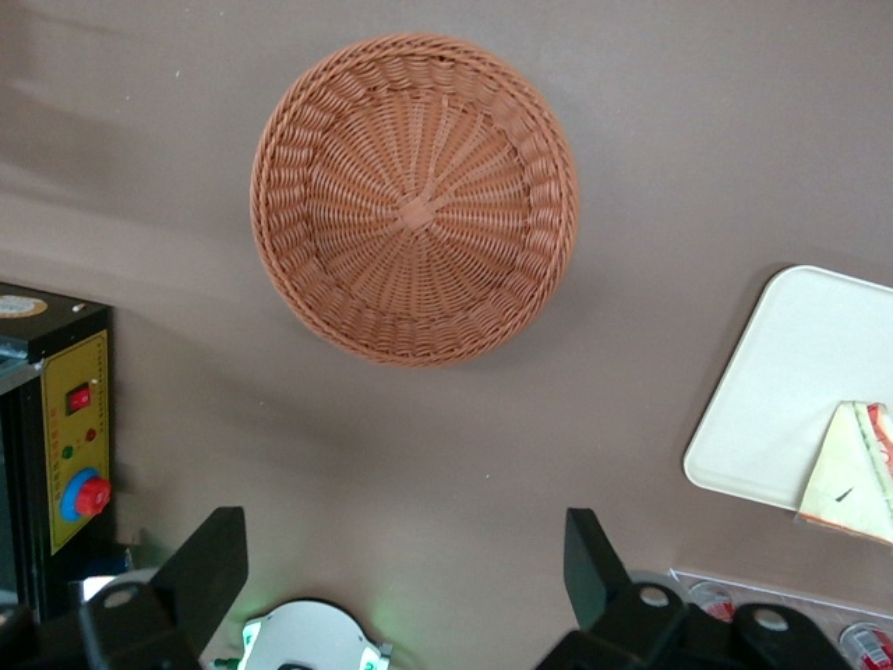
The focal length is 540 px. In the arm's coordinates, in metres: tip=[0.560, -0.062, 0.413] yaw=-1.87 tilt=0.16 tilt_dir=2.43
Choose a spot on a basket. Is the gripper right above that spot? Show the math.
Basket: pixel (415, 198)
Where the gripper would land: (461, 271)
Error right in the picture ≈ -0.043 m
Error up in the picture ≈ 0.072 m
Picture right, in the arm's axes = (cos(yaw), sin(yaw)) = (cos(-1.87), sin(-1.87)) = (-0.295, -0.956)
Picture up, in the arm's axes = (-sin(yaw), cos(yaw)) = (0.956, -0.295)
Move = error right * picture right + error up * picture up = -0.043 * (-0.295, -0.956) + 0.072 * (0.956, -0.295) = (0.082, 0.020) m
Goal = tip + move = (0.560, -0.062) + (0.082, 0.020) = (0.642, -0.042) m
Length of the move = sqrt(0.082^2 + 0.020^2) = 0.084 m
Lined up (within 0.02 m)? 0.084 >= 0.02, so no
